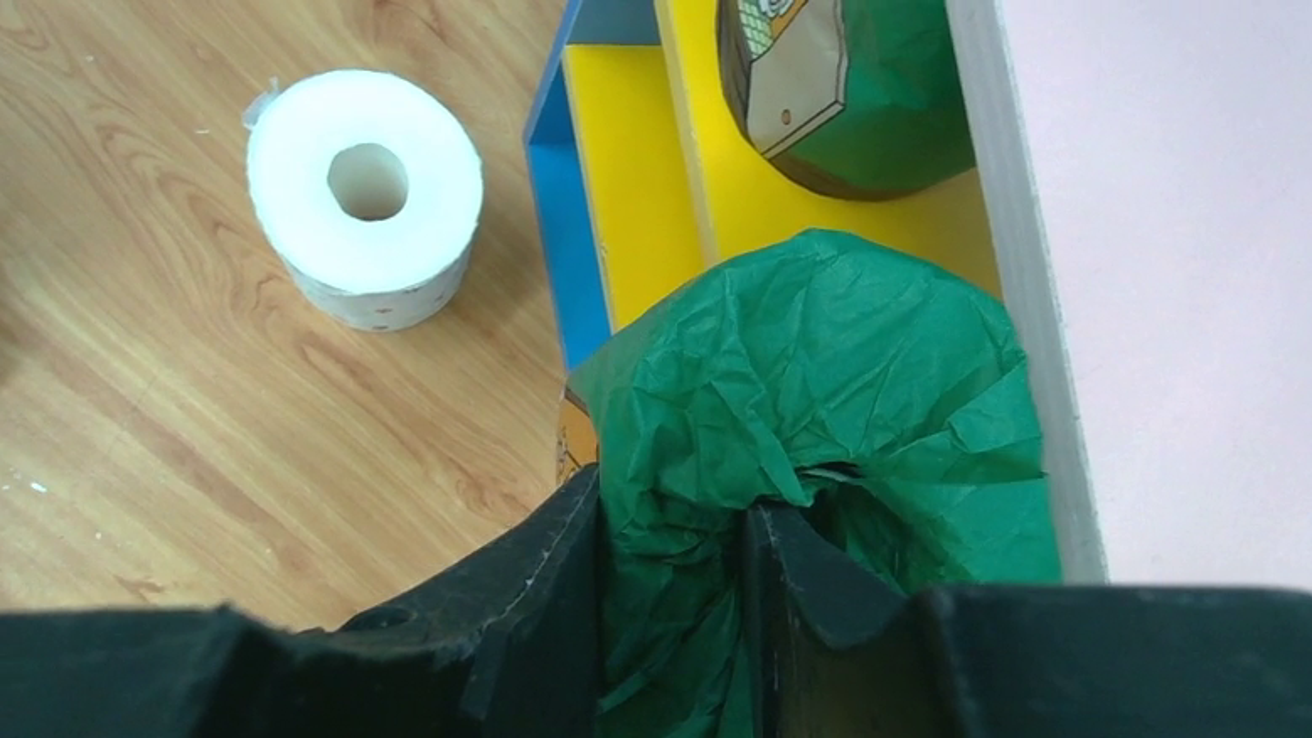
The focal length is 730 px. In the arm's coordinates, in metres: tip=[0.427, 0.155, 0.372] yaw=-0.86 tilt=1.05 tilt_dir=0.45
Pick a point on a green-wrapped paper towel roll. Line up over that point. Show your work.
Green-wrapped paper towel roll: pixel (810, 386)
Spot straight below the gripper: (678, 487)
Gap right in the picture ~ 0.012 m
Gap up in the picture ~ 0.016 m
Picture right, in the arm's axes = (cos(yaw), sin(yaw)) = (cos(-0.86), sin(-0.86)) = (0.652, -0.758)
Picture up, in the arm's axes = (-sin(yaw), cos(yaw)) = (0.758, 0.652)
Move = gap right * picture right + gap up * picture up = 0.012 * (0.652, -0.758) + 0.016 * (0.758, 0.652) = (0.020, 0.001) m
New position = tip + move = (0.427, 0.155) + (0.020, 0.001) = (0.447, 0.156) m
Length of the move = sqrt(0.020**2 + 0.001**2) = 0.02002 m
Lined up before the move (within 0.02 m)? 0.02002 >= 0.02, so no
